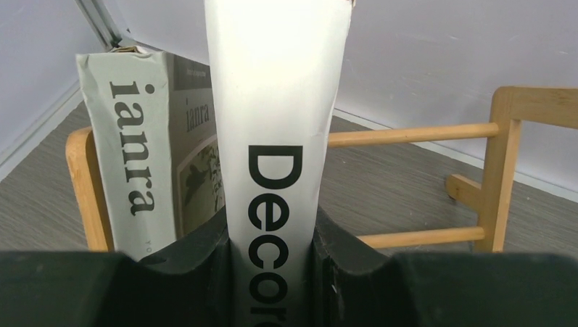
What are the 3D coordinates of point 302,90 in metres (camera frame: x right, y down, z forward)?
(0.004, -0.019, 0.081)

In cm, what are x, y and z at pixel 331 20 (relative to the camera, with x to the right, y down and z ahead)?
(1.1, -3.6, 8.0)

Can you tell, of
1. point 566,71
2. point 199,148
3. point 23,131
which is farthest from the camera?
point 23,131

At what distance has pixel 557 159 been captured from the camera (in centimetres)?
41.3

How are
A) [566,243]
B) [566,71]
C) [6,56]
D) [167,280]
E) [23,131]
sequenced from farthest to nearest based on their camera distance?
[23,131], [6,56], [566,243], [566,71], [167,280]

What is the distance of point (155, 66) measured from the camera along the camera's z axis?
0.462 ft

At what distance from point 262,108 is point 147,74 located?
0.287ft

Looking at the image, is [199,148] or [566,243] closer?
[199,148]

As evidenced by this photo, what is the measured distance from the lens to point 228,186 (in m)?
0.090

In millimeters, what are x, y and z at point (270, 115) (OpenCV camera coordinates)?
(-5, -12, 82)

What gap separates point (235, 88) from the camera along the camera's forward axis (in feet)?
0.269

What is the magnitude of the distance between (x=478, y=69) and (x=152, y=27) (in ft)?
1.654

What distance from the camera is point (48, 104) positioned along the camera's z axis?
20.90 inches

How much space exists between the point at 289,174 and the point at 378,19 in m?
0.339

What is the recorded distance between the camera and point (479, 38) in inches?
13.15

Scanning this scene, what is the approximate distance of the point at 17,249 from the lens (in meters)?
0.375

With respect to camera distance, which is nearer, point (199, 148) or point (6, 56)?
point (199, 148)

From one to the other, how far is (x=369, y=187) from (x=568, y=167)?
25.7 centimetres

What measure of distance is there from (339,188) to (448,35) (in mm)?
217

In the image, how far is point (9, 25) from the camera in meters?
0.438

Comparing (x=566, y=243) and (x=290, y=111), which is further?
(x=566, y=243)

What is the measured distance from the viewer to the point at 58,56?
520 mm

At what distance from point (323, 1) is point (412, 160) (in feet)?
1.334
